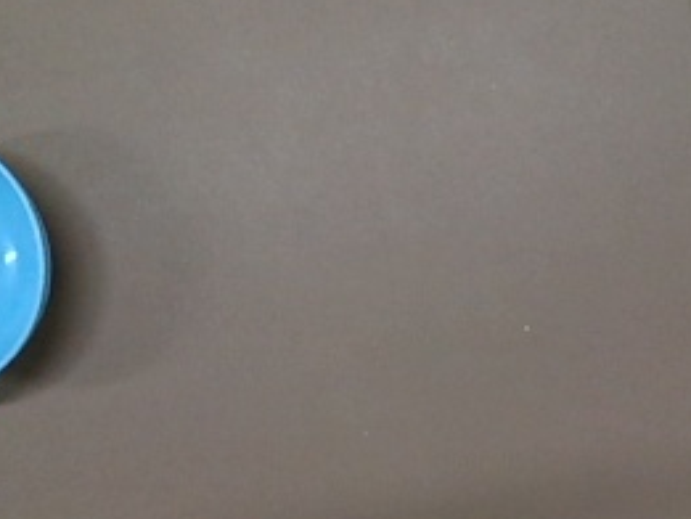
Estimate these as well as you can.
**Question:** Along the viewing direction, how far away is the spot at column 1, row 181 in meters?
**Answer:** Approximately 0.519 m.

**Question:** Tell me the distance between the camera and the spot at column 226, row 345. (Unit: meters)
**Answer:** That's 0.548 m.

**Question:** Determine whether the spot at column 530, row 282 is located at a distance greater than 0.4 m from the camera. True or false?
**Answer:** True.

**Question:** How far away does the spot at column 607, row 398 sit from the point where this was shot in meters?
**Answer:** Approximately 0.534 m.

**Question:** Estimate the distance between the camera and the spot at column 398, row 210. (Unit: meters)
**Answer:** I'd estimate 0.544 m.

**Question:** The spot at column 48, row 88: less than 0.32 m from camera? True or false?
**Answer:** False.

